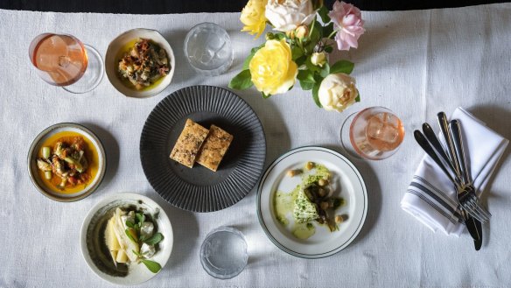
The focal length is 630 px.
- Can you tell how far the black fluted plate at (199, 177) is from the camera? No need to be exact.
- The black fluted plate at (199, 177) has a depth from the camera of 43 in.
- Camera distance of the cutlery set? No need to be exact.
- The cutlery set appears at a camera distance of 42 in.
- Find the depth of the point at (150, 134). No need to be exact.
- From the viewpoint of this photo, the point at (150, 134) is 43 in away.
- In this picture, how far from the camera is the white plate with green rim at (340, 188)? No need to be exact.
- From the viewpoint of this photo, the white plate with green rim at (340, 188) is 43 in away.
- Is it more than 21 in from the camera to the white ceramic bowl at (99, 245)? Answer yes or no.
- yes
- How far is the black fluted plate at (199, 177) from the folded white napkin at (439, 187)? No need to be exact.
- Straight-line distance, the black fluted plate at (199, 177) to the folded white napkin at (439, 187): 16 in.
